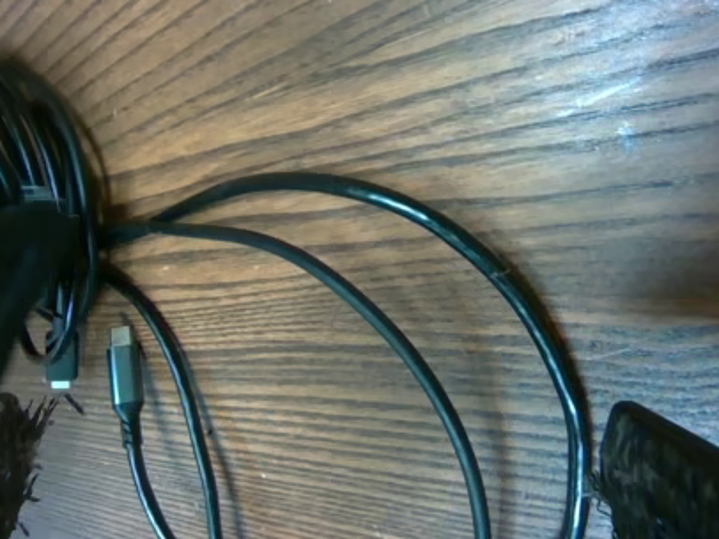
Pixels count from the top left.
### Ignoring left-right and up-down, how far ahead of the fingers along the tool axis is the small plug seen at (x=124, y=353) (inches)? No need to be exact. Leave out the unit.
4

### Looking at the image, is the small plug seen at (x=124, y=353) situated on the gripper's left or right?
left

